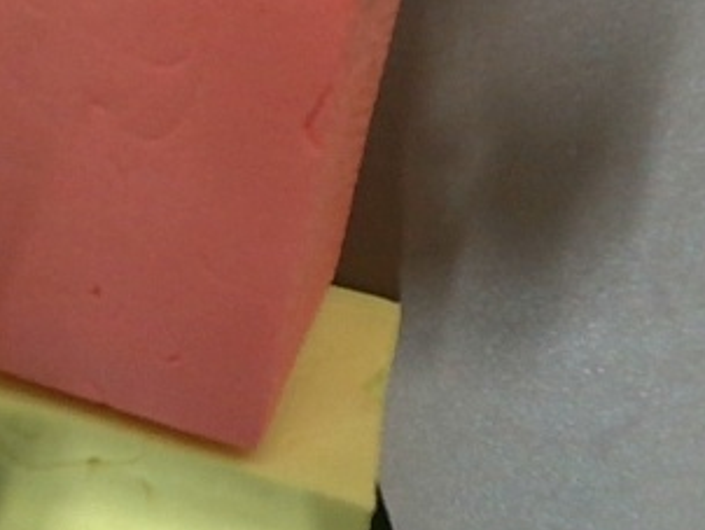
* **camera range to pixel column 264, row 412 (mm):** 114
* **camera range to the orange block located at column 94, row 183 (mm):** 105
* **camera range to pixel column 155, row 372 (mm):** 114
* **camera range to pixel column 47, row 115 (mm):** 102
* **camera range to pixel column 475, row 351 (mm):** 172
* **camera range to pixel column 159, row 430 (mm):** 120
